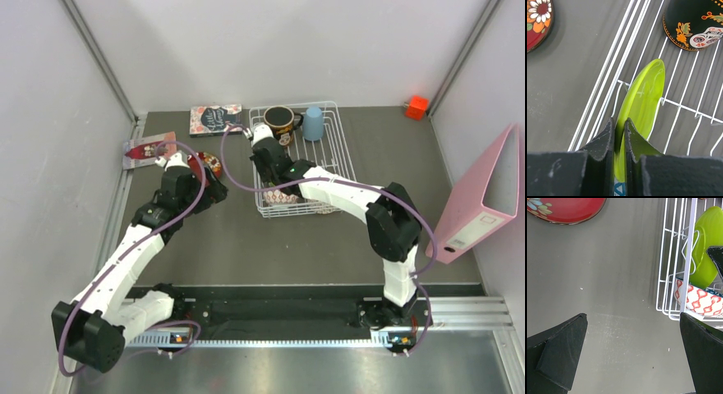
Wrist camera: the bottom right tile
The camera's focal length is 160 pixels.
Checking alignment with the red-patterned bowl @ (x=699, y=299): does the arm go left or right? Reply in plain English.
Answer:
Right for the red-patterned bowl @ (x=699, y=299).
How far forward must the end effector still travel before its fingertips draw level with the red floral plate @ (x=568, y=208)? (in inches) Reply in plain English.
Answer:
Something like 7.3 inches.
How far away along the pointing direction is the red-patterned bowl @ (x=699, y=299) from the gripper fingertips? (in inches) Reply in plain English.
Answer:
About 3.4 inches, forward only.
